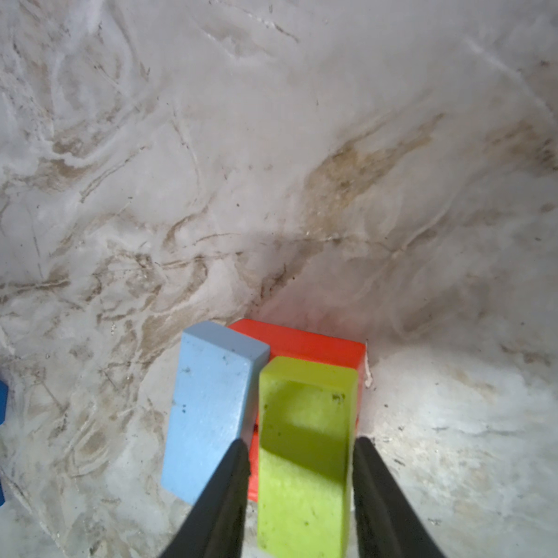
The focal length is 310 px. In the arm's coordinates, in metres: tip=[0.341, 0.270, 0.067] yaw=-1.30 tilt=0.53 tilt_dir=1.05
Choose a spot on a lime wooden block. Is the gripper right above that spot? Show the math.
Lime wooden block: pixel (306, 392)
Where the gripper would land: (301, 449)
Offset right in the picture ≈ 0.002 m
Offset up in the picture ≈ 0.018 m
Picture right, in the arm's axes = (cos(yaw), sin(yaw)) = (cos(-1.30), sin(-1.30)) = (0.267, -0.964)
Picture up, in the arm's axes = (-sin(yaw), cos(yaw)) = (0.964, 0.267)
Move = offset right × picture right + offset up × picture up = 0.002 × (0.267, -0.964) + 0.018 × (0.964, 0.267) = (0.018, 0.003) m
Target = tip + move = (0.341, 0.270) + (0.018, 0.003) = (0.359, 0.273) m
Distance to move = √(0.018² + 0.003²) = 0.018 m
Lined up (within 0.02 m)? 0.018 < 0.02, so yes
